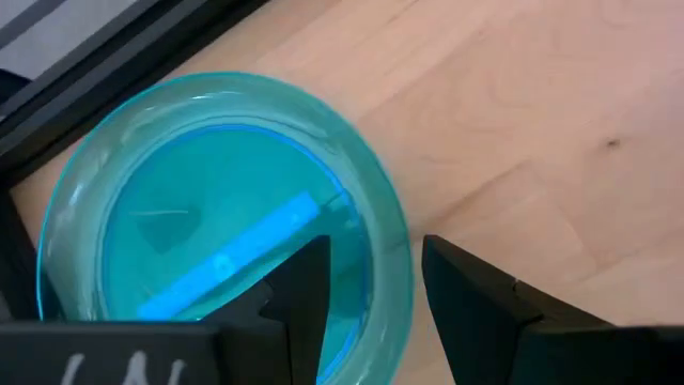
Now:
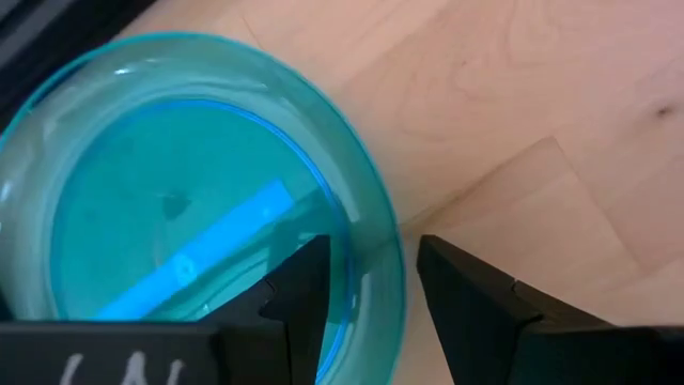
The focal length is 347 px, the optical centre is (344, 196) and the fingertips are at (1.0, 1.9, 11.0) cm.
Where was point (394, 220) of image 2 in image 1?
[405, 226]
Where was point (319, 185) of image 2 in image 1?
[341, 196]
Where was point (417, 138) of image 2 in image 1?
[423, 160]
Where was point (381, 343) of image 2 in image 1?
[388, 338]
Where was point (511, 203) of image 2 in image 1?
[497, 214]
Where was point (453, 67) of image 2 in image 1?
[450, 105]
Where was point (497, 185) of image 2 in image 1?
[487, 198]
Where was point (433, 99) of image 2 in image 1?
[435, 130]
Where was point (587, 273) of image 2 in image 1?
[555, 269]
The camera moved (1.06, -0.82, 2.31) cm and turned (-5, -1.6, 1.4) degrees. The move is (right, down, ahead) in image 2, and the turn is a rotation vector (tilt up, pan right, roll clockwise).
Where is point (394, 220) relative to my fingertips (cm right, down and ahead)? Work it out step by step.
In image 1: (405, 226)
Lens distortion: small
Without the rotation = (405, 226) rotated by (5, 1.6, -1.4) degrees = (415, 194)
Parallax in y = 194 − 220 = -26 px
Pixels from centre = 194 − 196 = -2 px
Depth = (focal length × move down − pixels from centre × move ahead) / parallax = (347 × (-0.82) − (-2) × 2.31) / (-26) = (-284.54 − (-4.62)) / (-26) = -279.92 / (-26) = 10.8 cm
Right of the camera = (x − centre x) × depth / focal length = (394 − 344) × 10.8 / 347 = 1.6 cm
Down from the camera = (y − centre y) × depth / focal length = (220 − 196) × 10.8 / 347 = 0.7 cm
From the fingertips = (right, down, depth) − fingertips = (1.6, 0.7, 10.8) − (1.0, 1.9, 11.0) = (0.6, -1.2, -0.2) cm
Between the fingers? maybe
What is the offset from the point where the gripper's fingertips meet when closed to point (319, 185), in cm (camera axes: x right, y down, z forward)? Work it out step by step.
In image 1: (341, 196)
Lens distortion: small
Without the rotation = (341, 196) rotated by (5, 1.6, -1.4) degrees = (350, 166)
Parallax in x = 350 − 319 = 31 px
Pixels from centre = 350 − 344 = 6 px
Depth = (focal length × move right − pixels from centre × move ahead) / parallax = (347 × 1.06 − 6 × 2.31) / 31 = (367.82 − 13.86) / 31 = 353.96 / 31 = 11.4 cm
Right of the camera = (x − centre x) × depth / focal length = (319 − 344) × 11.4 / 347 = -0.8 cm
Down from the camera = (y − centre y) × depth / focal length = (185 − 196) × 11.4 / 347 = -0.4 cm
From the fingertips = (right, down, depth) − fingertips = (-0.8, -0.4, 11.4) − (1.0, 1.9, 11.0) = (-1.8, -2.3, 0.4) cm
Between the fingers? no
